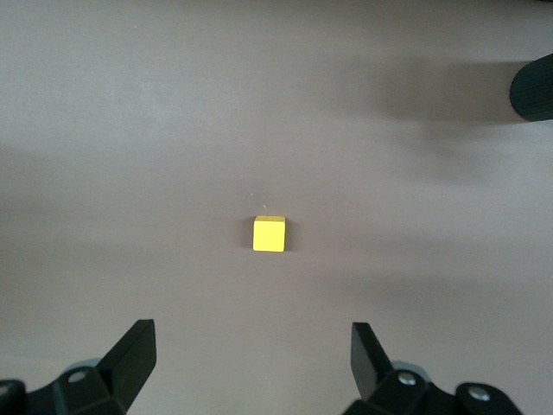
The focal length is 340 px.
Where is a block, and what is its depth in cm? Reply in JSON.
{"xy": [269, 233], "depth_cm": 53.0}
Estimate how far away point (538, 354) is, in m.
0.609
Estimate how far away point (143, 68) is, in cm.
55.0
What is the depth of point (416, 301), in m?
0.599
